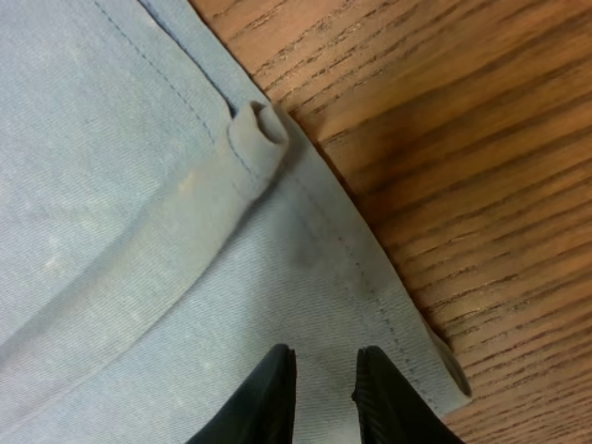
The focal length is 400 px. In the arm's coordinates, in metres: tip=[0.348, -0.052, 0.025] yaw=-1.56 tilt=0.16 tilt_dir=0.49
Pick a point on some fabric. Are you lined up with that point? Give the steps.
Fabric: at (132, 269)
Spot straight below the gripper: (331, 303)
Gap right in the picture ≈ -0.064 m
Gap up in the picture ≈ 0.009 m
Picture right, in the arm's axes = (cos(yaw), sin(yaw)) = (cos(-1.56), sin(-1.56)) = (0.011, -1.000)
Picture up, in the arm's axes = (-sin(yaw), cos(yaw)) = (1.000, 0.011)
Move = gap right × picture right + gap up × picture up = -0.064 × (0.011, -1.000) + 0.009 × (1.000, 0.011) = (0.008, 0.064) m
Goal = tip + move = (0.348, -0.052) + (0.008, 0.064) = (0.356, 0.012) m
Distance to move = √(0.008² + 0.064²) = 0.064 m
Lined up (within 0.02 m)? 0.064 ≥ 0.02, so no
